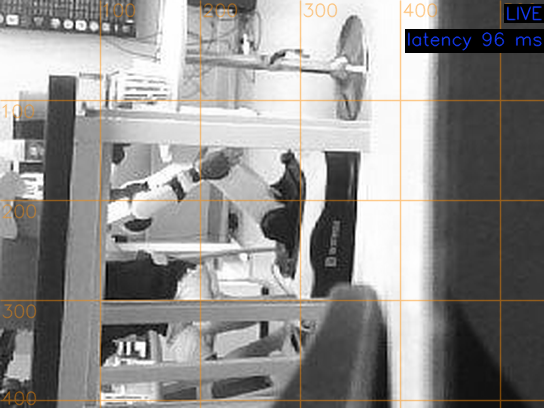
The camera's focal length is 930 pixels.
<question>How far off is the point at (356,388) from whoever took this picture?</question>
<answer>9 centimetres.</answer>
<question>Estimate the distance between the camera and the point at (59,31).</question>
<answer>639 centimetres.</answer>
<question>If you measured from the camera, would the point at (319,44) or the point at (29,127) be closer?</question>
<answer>The point at (29,127).</answer>
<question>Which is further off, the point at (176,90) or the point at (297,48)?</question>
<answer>The point at (297,48).</answer>
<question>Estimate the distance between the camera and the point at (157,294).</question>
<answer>477 centimetres.</answer>
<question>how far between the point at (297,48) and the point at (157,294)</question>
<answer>181 centimetres.</answer>
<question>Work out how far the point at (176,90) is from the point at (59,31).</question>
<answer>297 centimetres.</answer>
